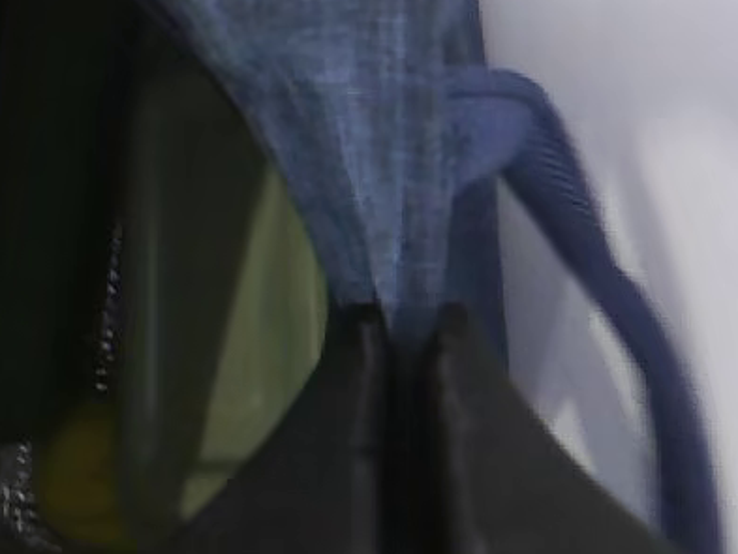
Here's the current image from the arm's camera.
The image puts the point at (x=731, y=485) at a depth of 187 millimetres.
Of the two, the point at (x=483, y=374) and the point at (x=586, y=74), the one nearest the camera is the point at (x=483, y=374).
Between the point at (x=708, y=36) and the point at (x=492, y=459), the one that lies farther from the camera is the point at (x=708, y=36).
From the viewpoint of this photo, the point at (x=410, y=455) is 109 millimetres away.
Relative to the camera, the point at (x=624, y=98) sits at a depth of 212 millimetres.
